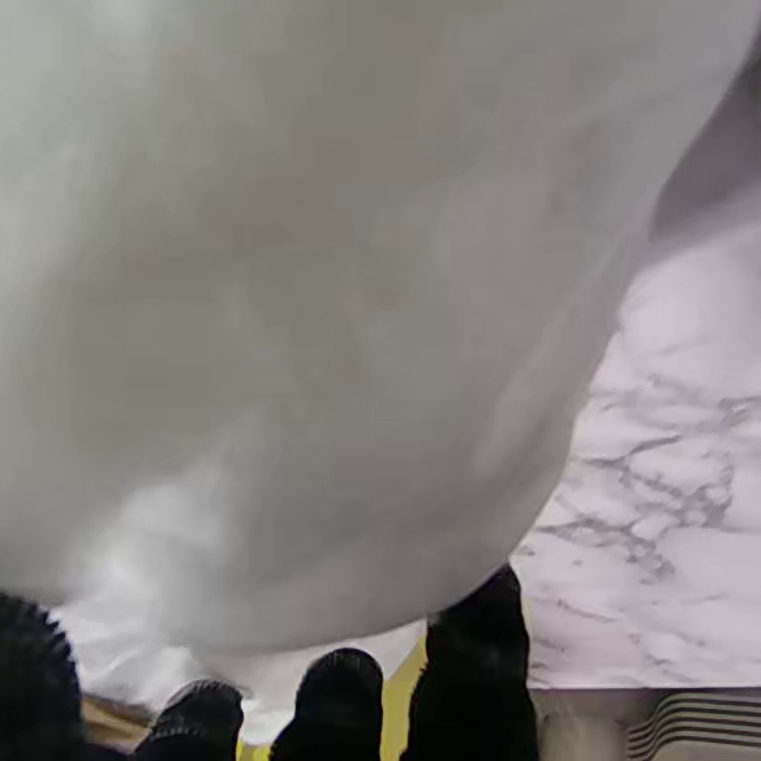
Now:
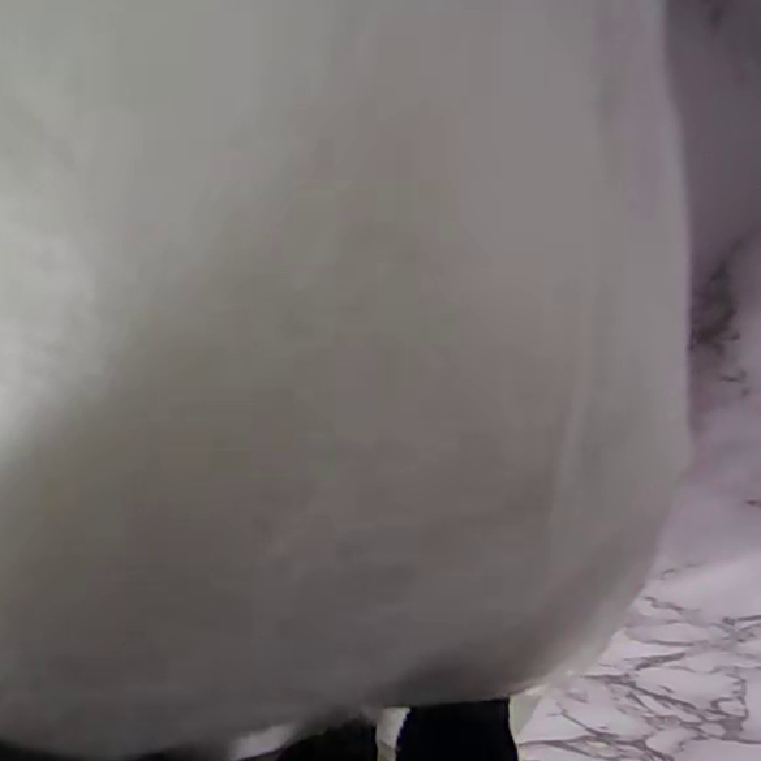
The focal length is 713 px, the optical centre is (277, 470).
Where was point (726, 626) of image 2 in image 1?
[723, 407]
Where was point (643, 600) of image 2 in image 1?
[641, 381]
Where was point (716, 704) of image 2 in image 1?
[702, 490]
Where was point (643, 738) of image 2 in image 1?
[629, 524]
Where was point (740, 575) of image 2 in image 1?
[745, 352]
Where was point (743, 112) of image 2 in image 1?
out of view
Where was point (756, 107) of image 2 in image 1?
out of view
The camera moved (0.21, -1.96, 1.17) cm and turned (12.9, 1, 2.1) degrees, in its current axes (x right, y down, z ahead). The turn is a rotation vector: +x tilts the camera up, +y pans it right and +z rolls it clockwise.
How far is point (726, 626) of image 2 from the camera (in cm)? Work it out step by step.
Match in image 1: (723, 407)
Lens distortion: small
Without the rotation = (723, 407) rotated by (-12.9, -1, -2.1) degrees = (708, 552)
Shift in y = 552 - 626 = -74 px
Pixels from centre = 552 - 470 = 82 px
Depth = (focal length · move down - pixels from centre · move ahead) / shift = (713 · (-1.96) - 82 · 1.17) / (-74) = (-1397.48 - 95.94) / (-74) = -1493.42 / (-74) = 20.2 cm
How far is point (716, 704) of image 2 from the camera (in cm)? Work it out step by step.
Match in image 1: (702, 490)
Lens distortion: small
Without the rotation = (702, 490) rotated by (-12.9, -1, -2.1) degrees = (701, 637)
Shift in y = 637 - 704 = -67 px
Pixels from centre = 637 - 470 = 167 px
Depth = (focal length · move down - pixels from centre · move ahead) / shift = (713 · (-1.96) - 167 · 1.17) / (-67) = (-1397.48 - 195.39) / (-67) = -1592.87 / (-67) = 23.8 cm
